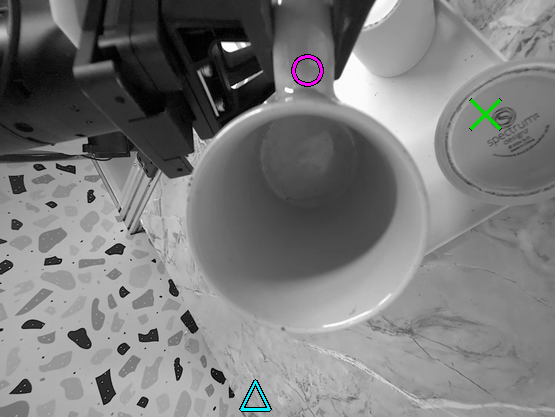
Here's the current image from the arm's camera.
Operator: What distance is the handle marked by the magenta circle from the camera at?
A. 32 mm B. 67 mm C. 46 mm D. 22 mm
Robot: B
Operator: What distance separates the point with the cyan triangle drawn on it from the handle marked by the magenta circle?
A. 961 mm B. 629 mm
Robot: B
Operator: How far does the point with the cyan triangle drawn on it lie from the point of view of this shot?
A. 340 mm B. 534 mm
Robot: B
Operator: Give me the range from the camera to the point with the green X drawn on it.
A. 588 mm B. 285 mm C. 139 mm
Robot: C
